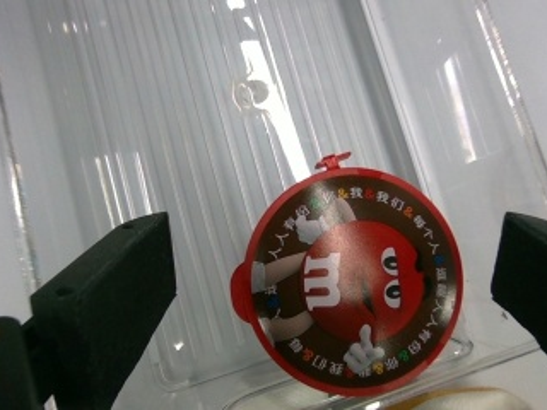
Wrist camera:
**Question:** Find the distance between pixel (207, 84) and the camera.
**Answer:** 7.4 in.

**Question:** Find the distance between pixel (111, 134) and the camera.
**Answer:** 7.2 in.

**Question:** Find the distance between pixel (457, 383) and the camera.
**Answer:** 6.7 in.

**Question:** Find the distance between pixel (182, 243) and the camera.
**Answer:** 7.0 in.

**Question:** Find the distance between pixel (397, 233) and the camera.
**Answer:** 4.1 in.

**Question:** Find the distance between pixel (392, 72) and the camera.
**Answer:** 7.6 in.

